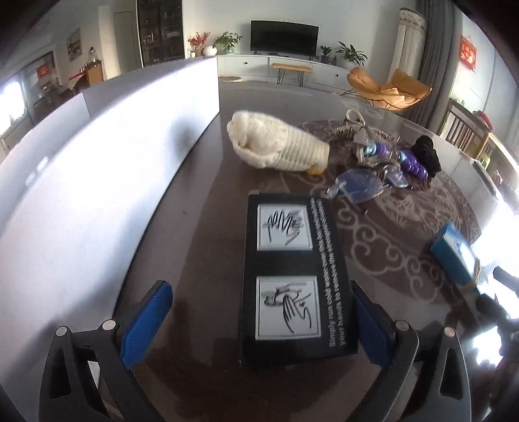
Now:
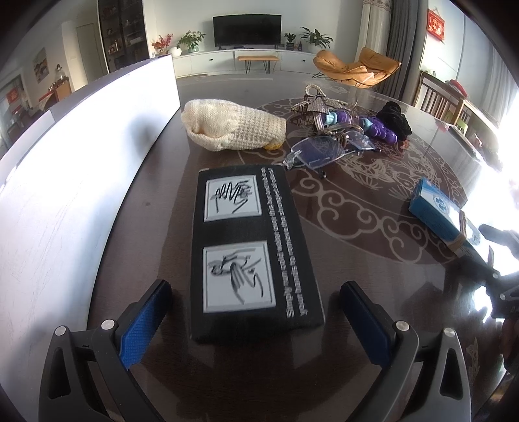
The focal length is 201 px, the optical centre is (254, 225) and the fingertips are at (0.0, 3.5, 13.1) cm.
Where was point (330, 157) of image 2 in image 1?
[368, 190]
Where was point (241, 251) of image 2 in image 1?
[293, 285]
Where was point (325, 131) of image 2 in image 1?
[364, 162]
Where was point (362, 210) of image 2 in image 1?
[391, 247]
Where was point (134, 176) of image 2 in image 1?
[171, 180]
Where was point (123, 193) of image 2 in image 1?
[159, 197]
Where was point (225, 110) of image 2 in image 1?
[274, 129]
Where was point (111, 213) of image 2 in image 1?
[145, 217]
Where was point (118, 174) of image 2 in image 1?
[155, 177]
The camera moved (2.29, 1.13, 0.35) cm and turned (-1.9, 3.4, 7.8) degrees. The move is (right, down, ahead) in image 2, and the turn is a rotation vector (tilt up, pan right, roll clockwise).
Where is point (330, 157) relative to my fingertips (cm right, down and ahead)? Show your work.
Same point in image 1: (368, 190)
Lens distortion: too large to triangulate
Estimated depth ≈ 15.4 cm
Right of the camera ≈ 6.3 cm
Down from the camera ≈ -5.7 cm
From the fingertips = (right, down, depth) - fingertips = (6.3, -5.7, 15.4) - (0.0, 3.5, 13.1) = (6.3, -9.2, 2.3) cm
Between the fingers? no
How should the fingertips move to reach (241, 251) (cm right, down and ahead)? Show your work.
Same point in image 1: (293, 285)
Lens distortion: small
Without the rotation = (293, 285) rotated by (1.9, -3.4, -7.8) degrees = (288, 272)
Parallax in x = 288 - 241 = 47 px
Pixels from centre = 288 - 254 = 34 px
Depth = (focal length × move right - pixels from centre × move ahead) / parallax = (201 × 2.29 - 34 × 0.35) / 47 = (460.29 - 11.9) / 47 = 448.39 / 47 = 9.5 cm
Right of the camera = (x - centre x) × depth / focal length = (241 - 254) × 9.5 / 201 = -0.6 cm
Down from the camera = (y - centre y) × depth / focal length = (251 - 225) × 9.5 / 201 = 1.2 cm
From the fingertips = (right, down, depth) - fingertips = (-0.6, 1.2, 9.5) - (0.0, 3.5, 13.1) = (-0.6, -2.3, -3.6) cm
Between the fingers? no
